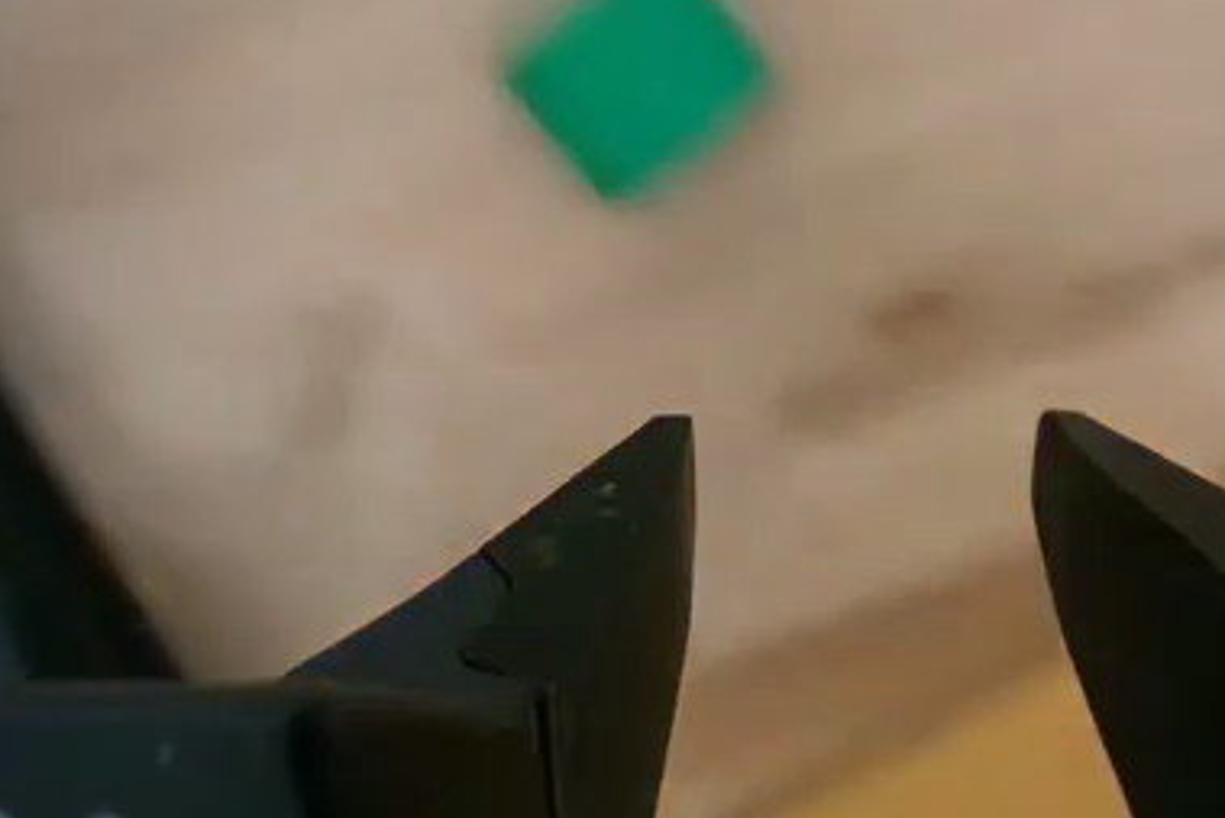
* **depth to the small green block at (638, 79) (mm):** 174
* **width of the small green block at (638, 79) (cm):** 4
